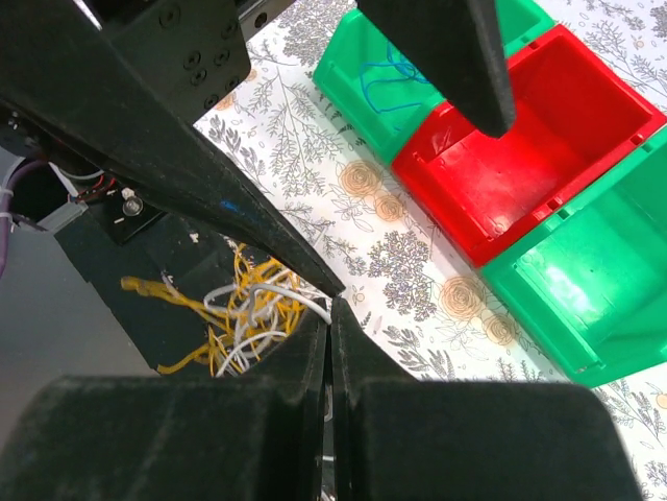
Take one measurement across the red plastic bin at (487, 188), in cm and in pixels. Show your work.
True size ≈ 18.3 cm
Edge pixels: (429, 213), (610, 69)
Size in pixels = √((610 − 429)² + (213 − 69)²) = 231 px
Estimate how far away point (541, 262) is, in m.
0.366
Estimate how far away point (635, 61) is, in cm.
42.3
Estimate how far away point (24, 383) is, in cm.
35.8
